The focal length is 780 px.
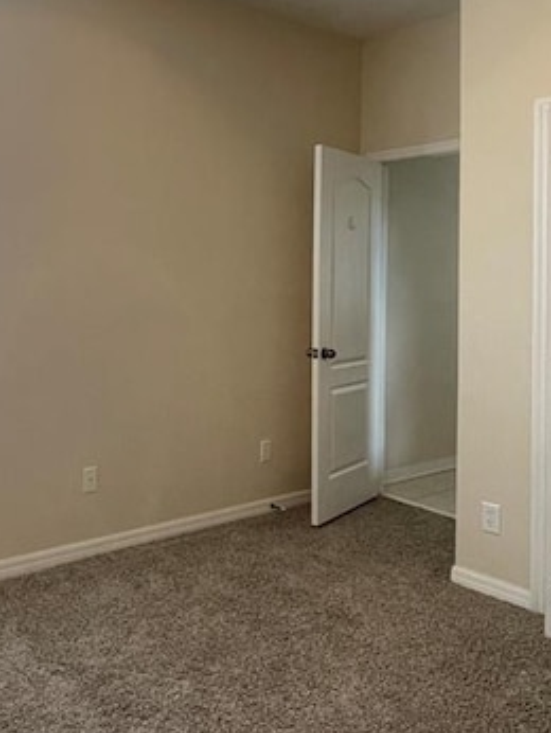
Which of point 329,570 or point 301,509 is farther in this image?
point 301,509

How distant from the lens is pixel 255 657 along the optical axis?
297 centimetres

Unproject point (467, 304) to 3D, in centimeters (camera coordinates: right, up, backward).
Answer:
(83, 30, -370)

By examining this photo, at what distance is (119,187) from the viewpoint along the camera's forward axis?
12.4 ft

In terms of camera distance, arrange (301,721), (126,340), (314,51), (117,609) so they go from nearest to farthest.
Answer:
(301,721) < (117,609) < (126,340) < (314,51)

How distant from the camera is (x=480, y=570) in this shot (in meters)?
3.73

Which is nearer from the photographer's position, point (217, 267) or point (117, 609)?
point (117, 609)

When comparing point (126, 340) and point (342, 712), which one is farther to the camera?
point (126, 340)

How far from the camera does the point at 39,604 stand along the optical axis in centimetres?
326

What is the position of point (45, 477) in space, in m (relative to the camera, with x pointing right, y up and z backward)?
(-1.10, -0.51, -3.64)

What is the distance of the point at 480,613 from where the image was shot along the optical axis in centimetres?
348

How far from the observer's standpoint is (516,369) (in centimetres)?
353

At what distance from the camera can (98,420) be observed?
3.82m

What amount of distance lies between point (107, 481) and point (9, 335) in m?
0.91

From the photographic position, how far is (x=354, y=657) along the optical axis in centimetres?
303

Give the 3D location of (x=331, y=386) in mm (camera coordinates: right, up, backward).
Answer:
(277, -90, -4484)

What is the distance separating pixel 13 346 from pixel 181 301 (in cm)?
99

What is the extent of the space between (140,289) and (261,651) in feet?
5.93

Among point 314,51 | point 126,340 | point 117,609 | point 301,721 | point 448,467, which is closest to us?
point 301,721

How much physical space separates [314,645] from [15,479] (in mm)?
1477

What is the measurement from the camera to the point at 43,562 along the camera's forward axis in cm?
365

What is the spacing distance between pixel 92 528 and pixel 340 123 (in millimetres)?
2858

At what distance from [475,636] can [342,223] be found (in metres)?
2.21
